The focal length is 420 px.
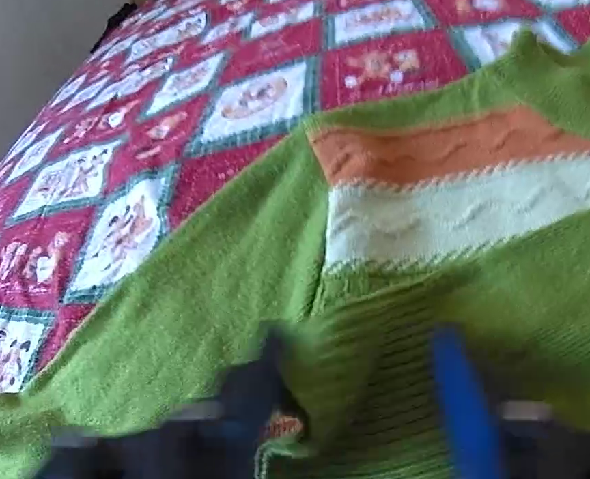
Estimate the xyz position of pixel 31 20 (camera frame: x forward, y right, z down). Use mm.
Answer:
(1242, -1076, -828)

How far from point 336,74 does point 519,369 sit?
0.204 metres

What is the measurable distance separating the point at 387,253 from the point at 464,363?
5.9cm

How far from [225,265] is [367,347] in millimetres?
84

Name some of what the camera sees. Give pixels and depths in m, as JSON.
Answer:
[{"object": "sleeve cuff", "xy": [360, 470], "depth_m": 0.096}, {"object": "red patchwork quilt", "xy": [259, 100], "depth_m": 0.259}]

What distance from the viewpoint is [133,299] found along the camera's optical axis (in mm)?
183

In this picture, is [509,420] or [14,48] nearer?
[509,420]

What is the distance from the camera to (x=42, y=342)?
204 millimetres

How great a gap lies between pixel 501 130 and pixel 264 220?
0.111m

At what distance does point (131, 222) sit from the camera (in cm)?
23.6

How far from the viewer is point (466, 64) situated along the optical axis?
0.212 m

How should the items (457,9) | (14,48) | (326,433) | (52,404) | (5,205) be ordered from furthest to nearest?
(14,48) → (5,205) → (457,9) → (52,404) → (326,433)

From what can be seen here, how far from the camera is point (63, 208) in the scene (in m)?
0.293

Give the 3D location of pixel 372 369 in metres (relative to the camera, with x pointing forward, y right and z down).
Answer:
(0.110, 0.021, 0.036)

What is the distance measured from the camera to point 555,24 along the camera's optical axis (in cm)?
21.6

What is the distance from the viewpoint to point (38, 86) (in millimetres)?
1320

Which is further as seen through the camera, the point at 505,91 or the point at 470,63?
the point at 470,63

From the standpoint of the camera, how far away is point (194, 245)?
0.615 feet
